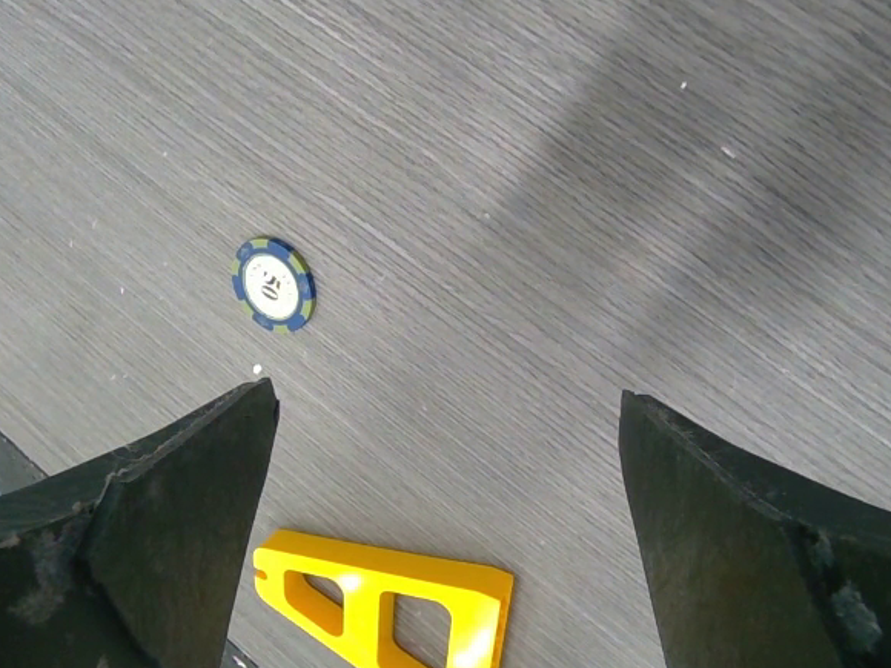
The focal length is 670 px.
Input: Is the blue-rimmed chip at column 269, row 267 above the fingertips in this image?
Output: Yep.
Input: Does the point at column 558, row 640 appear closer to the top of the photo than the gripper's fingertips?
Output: Nope.
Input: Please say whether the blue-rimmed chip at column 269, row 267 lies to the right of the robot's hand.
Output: nope
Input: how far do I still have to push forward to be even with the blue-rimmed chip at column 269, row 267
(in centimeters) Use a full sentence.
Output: Moving straight along its axis, the tool tip reaches the level of the blue-rimmed chip at column 269, row 267 after 10.3 cm.
